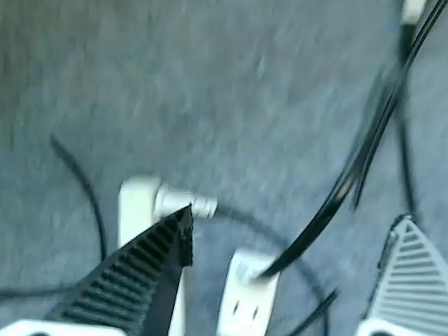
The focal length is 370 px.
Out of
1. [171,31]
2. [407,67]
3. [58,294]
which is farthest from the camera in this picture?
[58,294]

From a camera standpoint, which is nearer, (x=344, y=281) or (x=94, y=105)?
(x=344, y=281)

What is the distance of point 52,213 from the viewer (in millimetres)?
277

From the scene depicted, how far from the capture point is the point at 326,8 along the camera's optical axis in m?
0.22

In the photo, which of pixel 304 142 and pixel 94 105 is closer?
pixel 304 142

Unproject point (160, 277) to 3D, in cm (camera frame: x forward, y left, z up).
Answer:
(9.8, 1.7, -2.9)

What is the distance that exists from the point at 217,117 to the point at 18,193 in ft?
0.54

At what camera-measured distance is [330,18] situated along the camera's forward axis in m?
0.22

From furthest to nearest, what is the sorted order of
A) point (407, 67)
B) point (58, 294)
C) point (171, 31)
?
point (58, 294), point (171, 31), point (407, 67)

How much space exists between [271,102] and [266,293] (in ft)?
0.38

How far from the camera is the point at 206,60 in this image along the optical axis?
241mm

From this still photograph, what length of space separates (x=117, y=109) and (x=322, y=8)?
0.15m

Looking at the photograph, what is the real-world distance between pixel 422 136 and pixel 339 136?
1.76 inches

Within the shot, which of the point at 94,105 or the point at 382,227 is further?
the point at 94,105

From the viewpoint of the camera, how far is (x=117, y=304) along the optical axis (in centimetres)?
8.7

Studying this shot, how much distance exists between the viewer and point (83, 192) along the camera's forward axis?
0.885 feet

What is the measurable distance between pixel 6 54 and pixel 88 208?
130 millimetres

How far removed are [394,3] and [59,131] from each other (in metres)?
0.23

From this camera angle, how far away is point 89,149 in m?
0.27

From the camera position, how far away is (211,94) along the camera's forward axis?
24.2 cm

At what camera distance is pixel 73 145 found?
269 millimetres

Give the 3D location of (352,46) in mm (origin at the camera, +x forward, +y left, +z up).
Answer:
(221, -75, 71)

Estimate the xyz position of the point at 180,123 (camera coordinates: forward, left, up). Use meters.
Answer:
(0.249, 0.029, 0.030)
